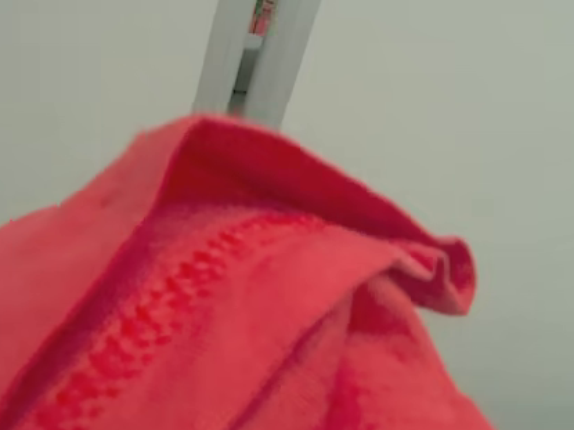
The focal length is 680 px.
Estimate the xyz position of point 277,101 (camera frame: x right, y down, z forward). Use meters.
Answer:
(-0.009, -0.105, 0.635)

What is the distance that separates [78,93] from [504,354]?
0.59 meters

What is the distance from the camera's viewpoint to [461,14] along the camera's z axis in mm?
645

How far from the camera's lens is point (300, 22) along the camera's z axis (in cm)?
61.3

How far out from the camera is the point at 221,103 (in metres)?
0.61

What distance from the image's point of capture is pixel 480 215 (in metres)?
0.74

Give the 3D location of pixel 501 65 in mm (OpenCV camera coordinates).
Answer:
(213, -147, 680)

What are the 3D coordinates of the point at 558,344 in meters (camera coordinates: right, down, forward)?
(0.345, 0.166, 0.859)

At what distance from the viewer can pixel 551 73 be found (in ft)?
2.30

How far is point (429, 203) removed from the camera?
713mm

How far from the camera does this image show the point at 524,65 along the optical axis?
687 millimetres

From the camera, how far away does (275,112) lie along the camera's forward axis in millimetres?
633

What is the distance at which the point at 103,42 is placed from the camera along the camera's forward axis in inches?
22.03
